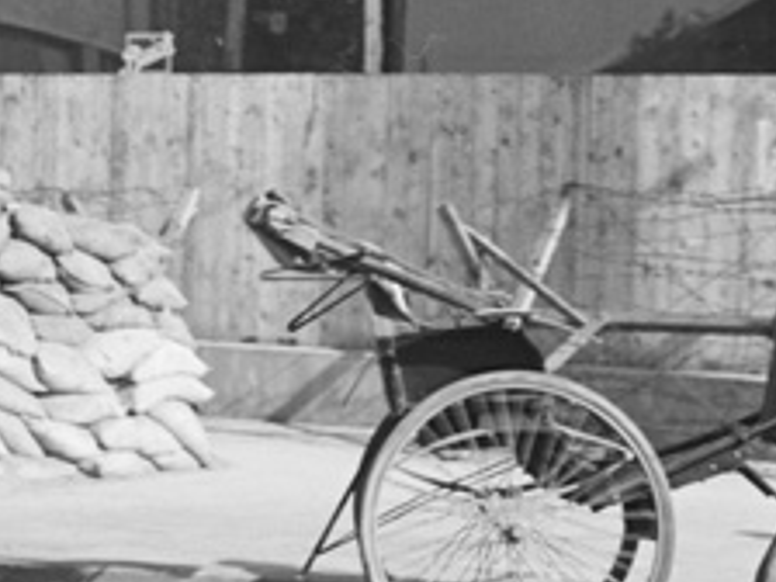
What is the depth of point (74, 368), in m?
15.03
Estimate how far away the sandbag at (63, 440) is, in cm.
1488.3
